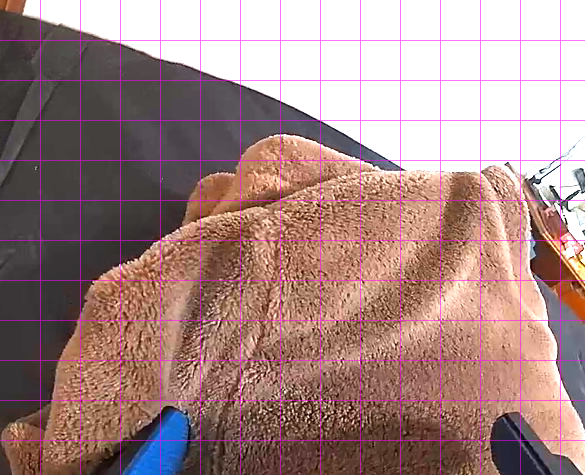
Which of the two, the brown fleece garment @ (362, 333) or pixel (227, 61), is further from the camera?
pixel (227, 61)
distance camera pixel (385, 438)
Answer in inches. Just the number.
4.1
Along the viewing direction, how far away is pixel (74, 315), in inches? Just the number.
4.3
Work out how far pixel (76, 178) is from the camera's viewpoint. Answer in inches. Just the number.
5.5
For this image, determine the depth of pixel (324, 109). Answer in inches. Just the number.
56.1
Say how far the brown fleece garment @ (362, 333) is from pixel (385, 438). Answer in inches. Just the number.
1.4
